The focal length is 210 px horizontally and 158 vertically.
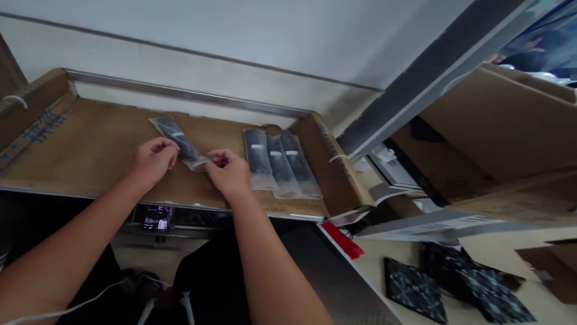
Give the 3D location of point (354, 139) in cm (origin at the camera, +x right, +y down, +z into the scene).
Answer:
(12.6, -6.5, 53.3)

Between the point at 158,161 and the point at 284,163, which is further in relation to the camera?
the point at 284,163

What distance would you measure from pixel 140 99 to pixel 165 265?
2.713 ft

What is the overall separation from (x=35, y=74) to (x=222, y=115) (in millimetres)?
455

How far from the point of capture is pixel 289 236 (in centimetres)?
53.6

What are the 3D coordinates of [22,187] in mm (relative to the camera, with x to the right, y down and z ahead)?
(-403, 57, 209)

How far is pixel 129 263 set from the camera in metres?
0.668

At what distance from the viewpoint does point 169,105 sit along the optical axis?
479mm

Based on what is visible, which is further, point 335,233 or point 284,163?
point 335,233

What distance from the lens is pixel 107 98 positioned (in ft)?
1.309

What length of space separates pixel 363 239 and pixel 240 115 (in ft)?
4.296

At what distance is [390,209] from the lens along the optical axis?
58.38 inches

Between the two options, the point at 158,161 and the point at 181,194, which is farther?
the point at 181,194

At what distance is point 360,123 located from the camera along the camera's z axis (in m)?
0.521

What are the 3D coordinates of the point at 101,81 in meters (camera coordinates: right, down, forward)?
(-0.414, -0.251, 0.363)

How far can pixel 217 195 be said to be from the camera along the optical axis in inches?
14.85

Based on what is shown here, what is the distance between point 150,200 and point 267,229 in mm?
198

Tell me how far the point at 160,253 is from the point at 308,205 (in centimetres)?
67.7

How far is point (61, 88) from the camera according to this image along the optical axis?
0.983ft

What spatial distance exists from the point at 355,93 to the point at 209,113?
0.363m

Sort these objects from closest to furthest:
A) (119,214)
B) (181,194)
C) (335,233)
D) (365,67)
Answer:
(119,214) → (181,194) → (365,67) → (335,233)

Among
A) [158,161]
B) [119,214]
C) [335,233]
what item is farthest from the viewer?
[335,233]

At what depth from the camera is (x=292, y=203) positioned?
45.0 centimetres
